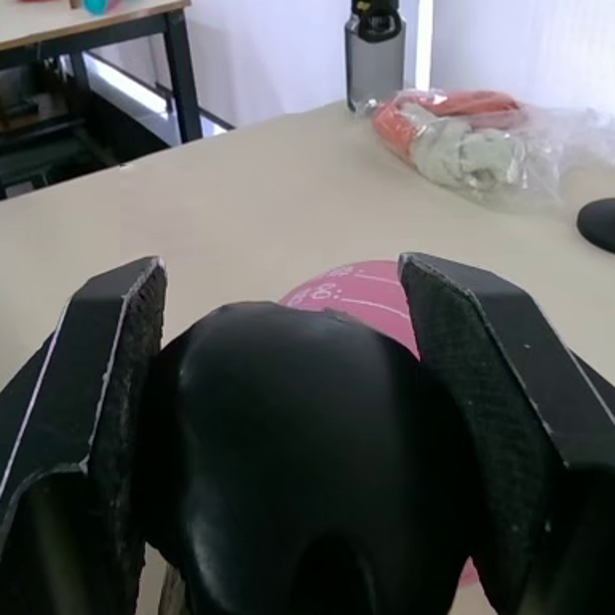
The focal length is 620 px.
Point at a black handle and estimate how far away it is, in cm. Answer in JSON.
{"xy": [294, 451], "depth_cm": 6.5}
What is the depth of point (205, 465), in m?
0.065
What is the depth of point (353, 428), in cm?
6.7
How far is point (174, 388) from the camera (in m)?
0.074
